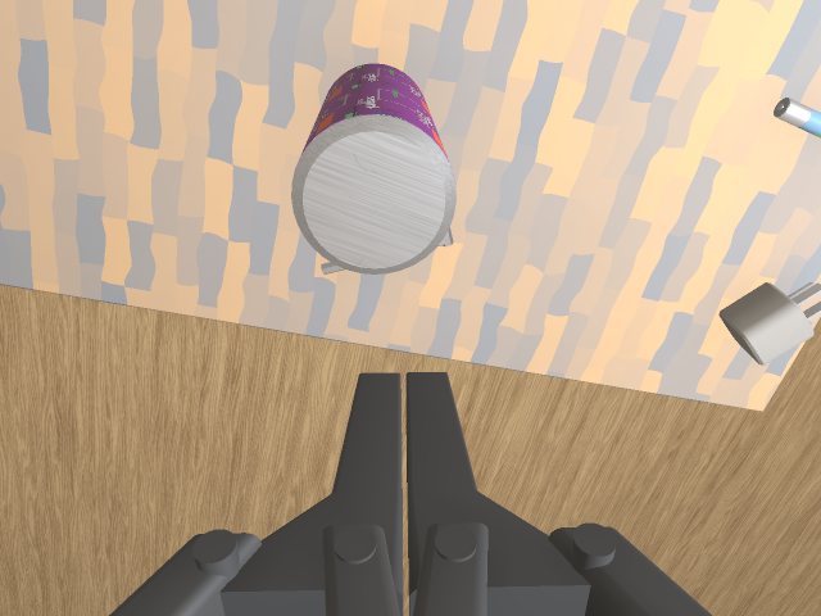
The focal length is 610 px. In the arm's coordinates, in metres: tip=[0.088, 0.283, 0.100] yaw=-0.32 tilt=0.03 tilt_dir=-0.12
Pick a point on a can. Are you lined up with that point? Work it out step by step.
Can: pixel (373, 175)
Where the gripper would land: (391, 213)
Offset right in the image ≈ -0.005 m
Offset up in the image ≈ 0.013 m
Image right, in the arm's axes = (cos(yaw), sin(yaw)) = (cos(-0.32), sin(-0.32)) = (0.949, -0.315)
Image up, in the arm's axes = (-sin(yaw), cos(yaw)) = (0.315, 0.949)
Move = offset right × image right + offset up × image up = -0.005 × (0.949, -0.315) + 0.013 × (0.315, 0.949) = (-0.001, 0.014) m
New position = tip + move = (0.088, 0.283) + (-0.001, 0.014) = (0.087, 0.297) m
Distance to move = √((-0.001)² + 0.014²) = 0.014 m
Lined up (within 0.02 m)? 0.014 < 0.02, so yes
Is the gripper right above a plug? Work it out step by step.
Plug: pixel (771, 320)
Where the gripper would land: (391, 213)
Offset right in the image ≈ 0.211 m
Offset up in the image ≈ -0.104 m
Image right, in the arm's axes = (cos(yaw), sin(yaw)) = (cos(-0.32), sin(-0.32)) = (0.949, -0.315)
Image up, in the arm's axes = (-sin(yaw), cos(yaw)) = (0.315, 0.949)
Move = offset right × image right + offset up × image up = 0.211 × (0.949, -0.315) + (-0.104) × (0.315, 0.949) = (0.167, -0.165) m
New position = tip + move = (0.088, 0.283) + (0.167, -0.165) = (0.255, 0.118) m
Distance to move = √(0.167² + (-0.165)²) = 0.235 m
Lined up (within 0.02 m)? 0.235 ≥ 0.02, so no
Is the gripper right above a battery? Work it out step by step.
Battery: pixel (798, 116)
Where the gripper would land: (391, 213)
Offset right in the image ≈ 0.209 m
Offset up in the image ≈ 0.003 m
Image right, in the arm's axes = (cos(yaw), sin(yaw)) = (cos(-0.32), sin(-0.32)) = (0.949, -0.315)
Image up, in the arm's axes = (-sin(yaw), cos(yaw)) = (0.315, 0.949)
Move = offset right × image right + offset up × image up = 0.209 × (0.949, -0.315) + 0.003 × (0.315, 0.949) = (0.199, -0.063) m
New position = tip + move = (0.088, 0.283) + (0.199, -0.063) = (0.287, 0.220) m
Distance to move = √(0.199² + (-0.063)²) = 0.209 m
Lined up (within 0.02 m)? 0.209 ≥ 0.02, so no
